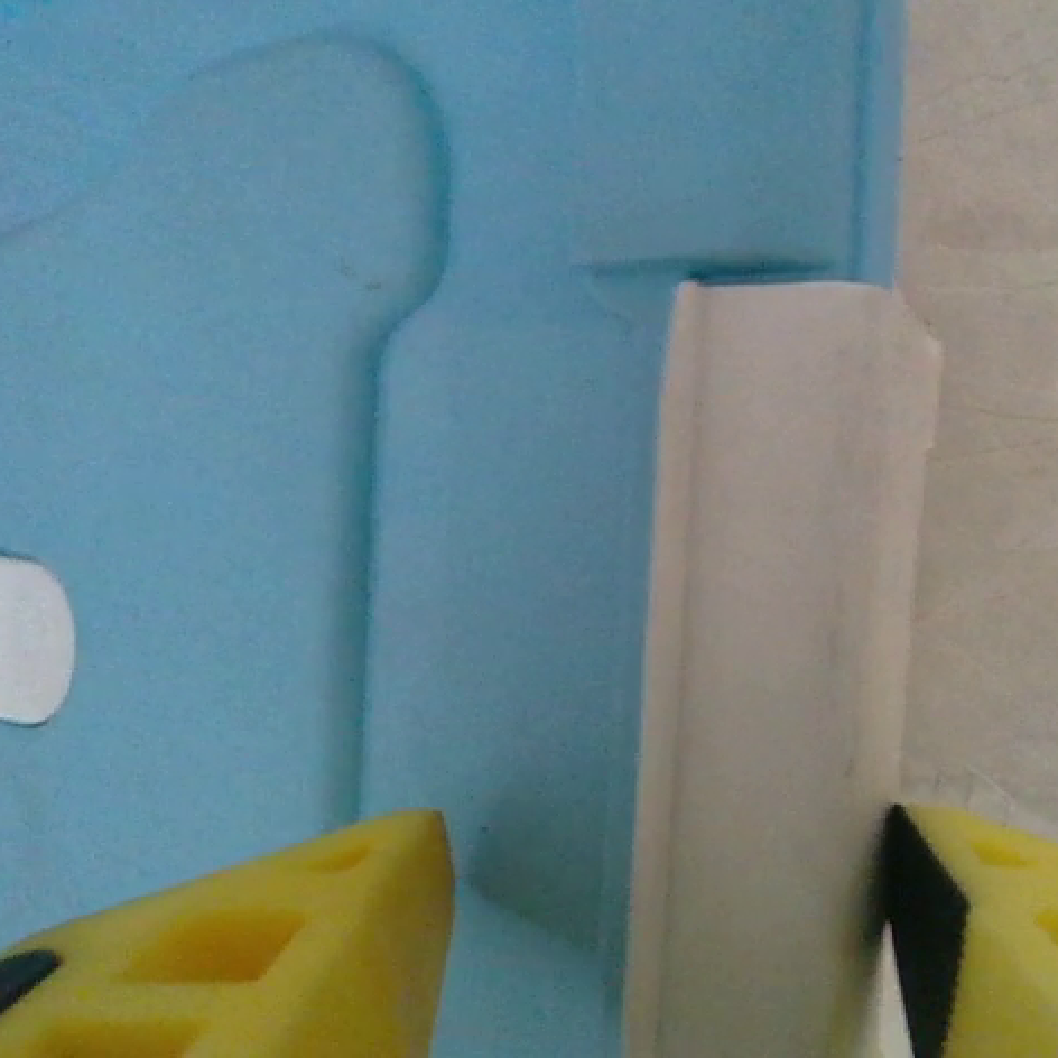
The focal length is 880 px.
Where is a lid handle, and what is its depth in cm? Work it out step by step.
Location: (1, 633)
Edges: (10, 559), (10, 722)
Span in the image = 722 - 559 = 163 px
Actual span ≈ 2.7 cm
Depth = focal length · actual span / span in the image = 880 · 2.7 / 163 = 14.6 cm
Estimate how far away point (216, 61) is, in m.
0.129
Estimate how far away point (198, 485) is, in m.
0.128
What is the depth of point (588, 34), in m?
0.093
